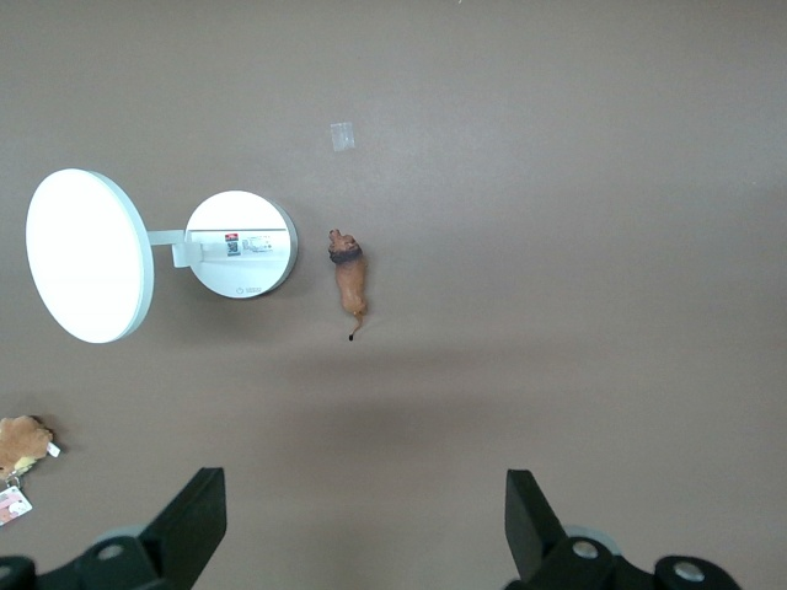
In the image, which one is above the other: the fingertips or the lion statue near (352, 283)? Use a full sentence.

The lion statue near (352, 283) appears above the fingertips in the image.

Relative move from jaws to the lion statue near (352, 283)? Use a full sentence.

In the tool frame, the lion statue near (352, 283) is offset from the fingertips by 0.038 metres left, 0.050 metres up and 0.350 metres forward.

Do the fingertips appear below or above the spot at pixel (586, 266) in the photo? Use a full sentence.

In the photo, the fingertips are below the spot at pixel (586, 266).

